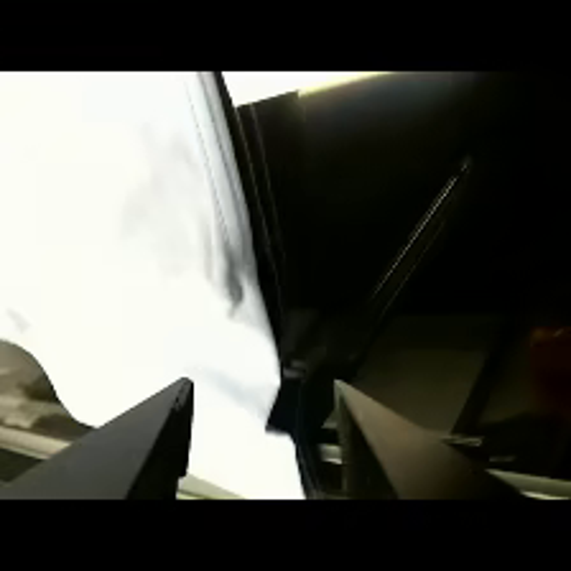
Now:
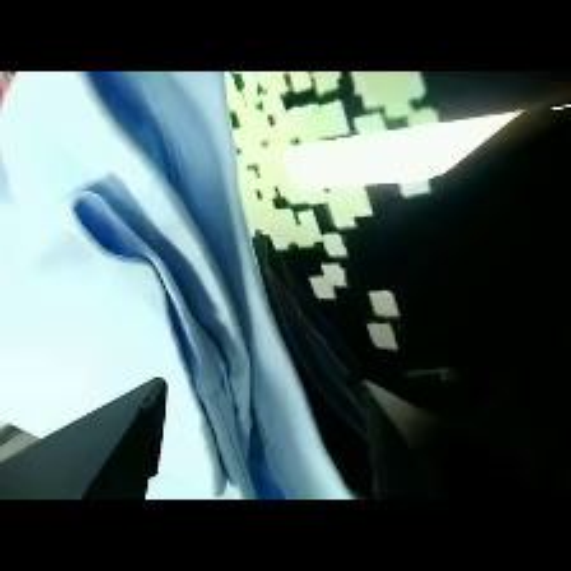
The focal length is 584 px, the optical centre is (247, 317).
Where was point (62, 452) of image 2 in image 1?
on the gripper
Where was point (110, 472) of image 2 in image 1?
on the gripper
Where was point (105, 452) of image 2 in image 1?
on the gripper
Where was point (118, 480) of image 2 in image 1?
on the gripper
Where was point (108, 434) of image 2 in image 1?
on the gripper
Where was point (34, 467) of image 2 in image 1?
on the gripper
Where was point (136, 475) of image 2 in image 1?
on the gripper
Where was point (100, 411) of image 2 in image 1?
on the gripper
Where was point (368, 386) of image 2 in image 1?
on the gripper
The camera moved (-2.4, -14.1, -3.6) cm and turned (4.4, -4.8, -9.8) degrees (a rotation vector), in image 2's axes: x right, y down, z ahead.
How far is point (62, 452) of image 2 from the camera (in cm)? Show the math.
Match in image 1: it moves with the camera, so can't triangulate
Depth ≈ 13.3 cm
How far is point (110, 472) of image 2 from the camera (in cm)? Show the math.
Match in image 1: it moves with the camera, so can't triangulate
Depth ≈ 14.1 cm
